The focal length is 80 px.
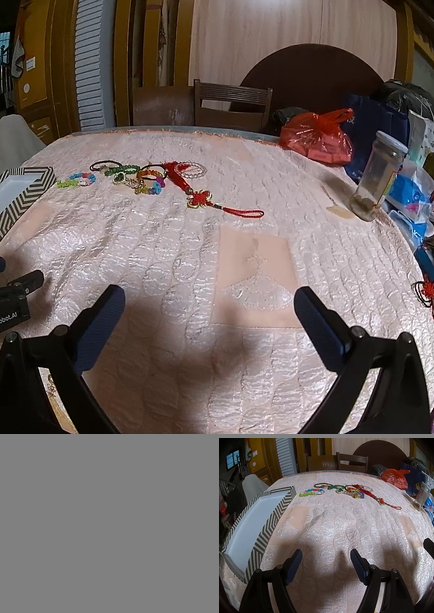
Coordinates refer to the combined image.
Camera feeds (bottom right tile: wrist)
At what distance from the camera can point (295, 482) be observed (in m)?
0.381

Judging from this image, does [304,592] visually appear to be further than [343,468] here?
No

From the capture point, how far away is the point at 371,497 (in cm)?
26.5

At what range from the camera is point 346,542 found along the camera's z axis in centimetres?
15.7

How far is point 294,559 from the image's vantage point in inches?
3.36

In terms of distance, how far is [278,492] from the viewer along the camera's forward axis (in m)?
0.275

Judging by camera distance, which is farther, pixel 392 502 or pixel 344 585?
pixel 392 502

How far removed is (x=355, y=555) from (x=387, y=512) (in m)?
0.219

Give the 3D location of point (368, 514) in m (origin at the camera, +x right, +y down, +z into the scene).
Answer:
(0.115, -0.037, 0.204)

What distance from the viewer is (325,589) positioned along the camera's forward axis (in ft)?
0.345

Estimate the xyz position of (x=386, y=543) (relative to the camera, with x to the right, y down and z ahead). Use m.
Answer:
(0.134, 0.034, 0.148)

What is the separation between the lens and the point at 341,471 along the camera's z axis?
508mm

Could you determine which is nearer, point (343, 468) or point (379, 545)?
point (379, 545)

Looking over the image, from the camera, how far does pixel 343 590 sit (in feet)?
0.336

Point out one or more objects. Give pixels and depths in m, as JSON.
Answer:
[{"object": "red knotted tassel charm", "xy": [377, 497], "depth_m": 0.268}]

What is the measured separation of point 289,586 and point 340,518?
0.182 meters

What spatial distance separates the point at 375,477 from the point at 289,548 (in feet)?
2.164

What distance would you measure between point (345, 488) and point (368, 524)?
19.5cm
